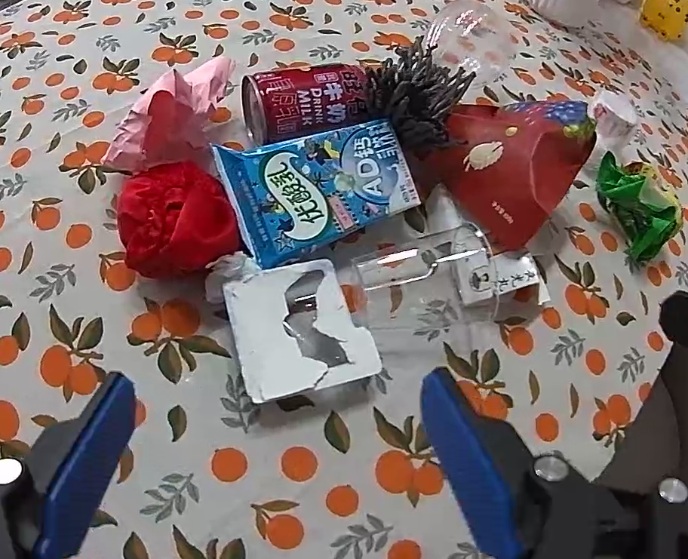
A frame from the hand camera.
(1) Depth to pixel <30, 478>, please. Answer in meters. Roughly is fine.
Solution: 0.07 m
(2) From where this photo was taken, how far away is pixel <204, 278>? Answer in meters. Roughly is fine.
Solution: 0.29 m
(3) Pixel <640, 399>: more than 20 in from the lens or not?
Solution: no
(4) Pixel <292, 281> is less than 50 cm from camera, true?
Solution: yes
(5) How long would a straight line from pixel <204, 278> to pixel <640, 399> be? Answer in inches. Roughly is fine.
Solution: 14 in
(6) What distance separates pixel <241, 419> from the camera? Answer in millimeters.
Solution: 258 mm
